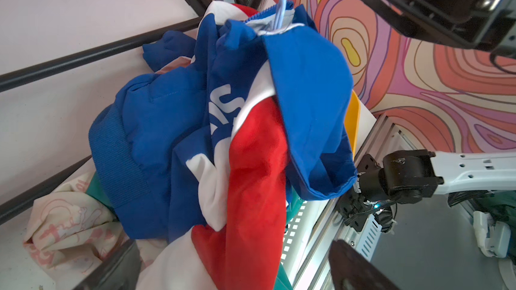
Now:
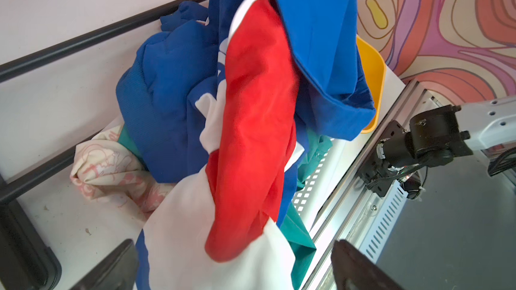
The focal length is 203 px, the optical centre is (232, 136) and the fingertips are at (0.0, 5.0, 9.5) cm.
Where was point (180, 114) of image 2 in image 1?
[163, 166]
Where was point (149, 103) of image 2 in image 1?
[128, 153]
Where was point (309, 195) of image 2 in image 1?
[292, 241]
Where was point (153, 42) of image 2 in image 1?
[135, 87]
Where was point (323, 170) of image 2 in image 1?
[306, 214]
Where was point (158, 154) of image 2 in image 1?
[134, 208]
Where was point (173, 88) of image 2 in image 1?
[157, 140]
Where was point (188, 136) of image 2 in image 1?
[172, 192]
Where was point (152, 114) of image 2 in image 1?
[129, 166]
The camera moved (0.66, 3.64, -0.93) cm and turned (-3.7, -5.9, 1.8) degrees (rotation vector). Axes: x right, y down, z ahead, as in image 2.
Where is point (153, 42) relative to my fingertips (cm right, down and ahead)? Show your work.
Match in image 1: (135, 87)
Lens distortion: small, but non-square pixels can throw off triangulation
Estimated depth ≈ 21.2 cm
Right of the camera ≈ -8.2 cm
Down from the camera ≈ -9.2 cm
Offset = (right, down, depth) − fingertips = (-8.2, -9.2, 21.2) − (0.0, 5.0, 9.5) = (-8.2, -14.2, 11.7) cm
Between the fingers? no
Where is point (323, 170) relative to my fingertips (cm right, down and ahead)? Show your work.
Match in image 1: (306, 214)
Lens distortion: small, but non-square pixels can throw off triangulation
Estimated depth ≈ 29.5 cm
Right of the camera ≈ 13.3 cm
Down from the camera ≈ 4.7 cm
Offset = (right, down, depth) − fingertips = (13.3, 4.7, 29.5) − (0.0, 5.0, 9.5) = (13.3, -0.3, 20.0) cm
Between the fingers? no
